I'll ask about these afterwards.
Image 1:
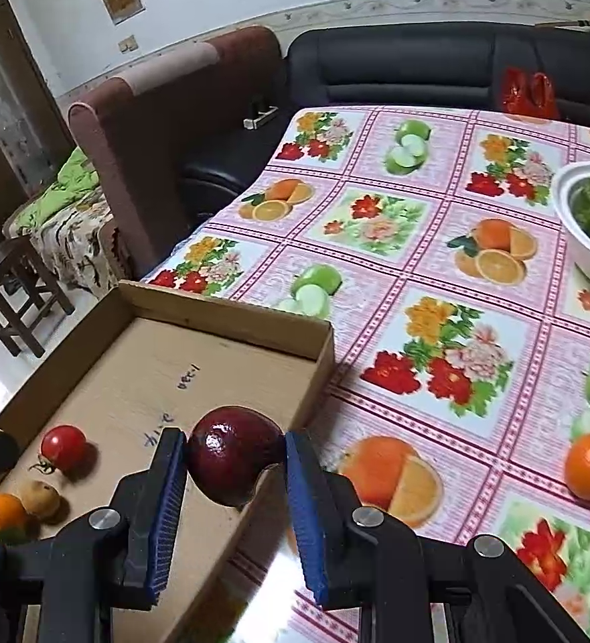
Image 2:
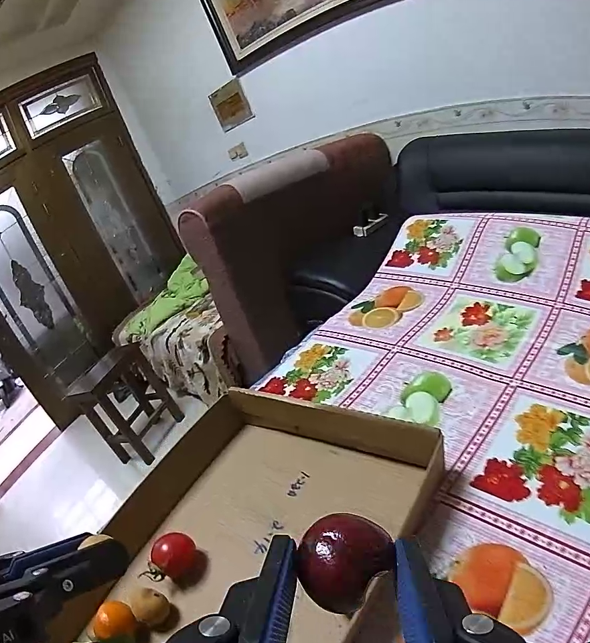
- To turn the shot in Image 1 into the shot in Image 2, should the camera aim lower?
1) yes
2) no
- 2) no
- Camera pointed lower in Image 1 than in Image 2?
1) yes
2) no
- 1) yes
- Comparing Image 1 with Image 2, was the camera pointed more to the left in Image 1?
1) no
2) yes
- 1) no
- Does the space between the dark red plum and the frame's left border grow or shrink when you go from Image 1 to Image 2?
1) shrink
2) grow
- 2) grow
